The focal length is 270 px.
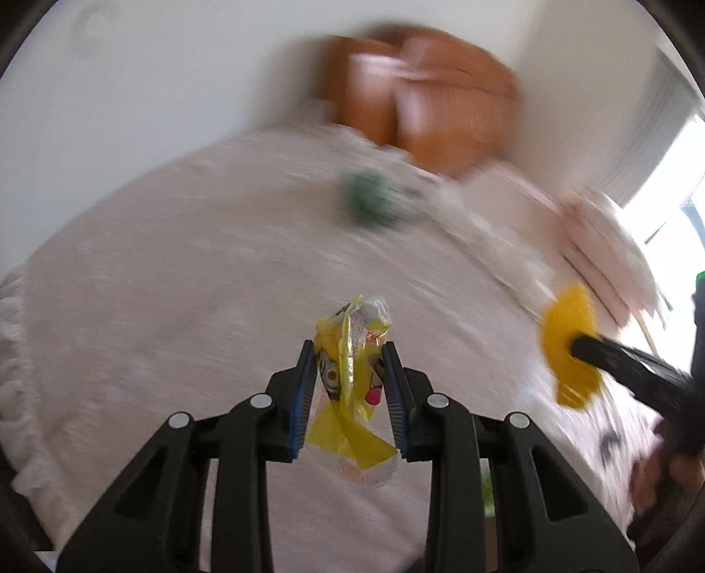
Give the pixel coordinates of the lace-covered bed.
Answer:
(198,273)

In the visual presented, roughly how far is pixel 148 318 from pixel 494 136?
56.43 inches

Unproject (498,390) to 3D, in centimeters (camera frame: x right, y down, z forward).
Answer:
(16.1, 11.1, 24.3)

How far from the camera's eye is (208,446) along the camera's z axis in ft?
0.20

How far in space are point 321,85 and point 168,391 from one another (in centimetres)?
54.0

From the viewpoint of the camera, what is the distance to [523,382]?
0.26 metres

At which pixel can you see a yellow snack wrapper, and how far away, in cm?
[353, 379], 10.6 cm

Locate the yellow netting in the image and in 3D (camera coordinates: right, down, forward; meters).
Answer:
(566,326), at (0.157, 0.029, 0.147)

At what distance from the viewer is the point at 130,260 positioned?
0.23m

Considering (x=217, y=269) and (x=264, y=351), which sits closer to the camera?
(x=264, y=351)

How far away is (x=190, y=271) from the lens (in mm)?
246

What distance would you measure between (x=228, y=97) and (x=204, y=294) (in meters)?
0.34

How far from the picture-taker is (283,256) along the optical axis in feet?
0.91

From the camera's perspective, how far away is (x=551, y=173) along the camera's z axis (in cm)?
125.7

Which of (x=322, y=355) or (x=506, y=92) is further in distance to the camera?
(x=506, y=92)

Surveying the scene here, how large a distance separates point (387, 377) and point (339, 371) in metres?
0.02

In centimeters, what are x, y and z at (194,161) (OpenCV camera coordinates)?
(-24.4, -20.0, 34.9)

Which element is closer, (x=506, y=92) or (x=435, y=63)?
(x=435, y=63)

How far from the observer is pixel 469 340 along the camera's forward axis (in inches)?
10.62

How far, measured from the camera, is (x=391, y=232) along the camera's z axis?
0.33 metres
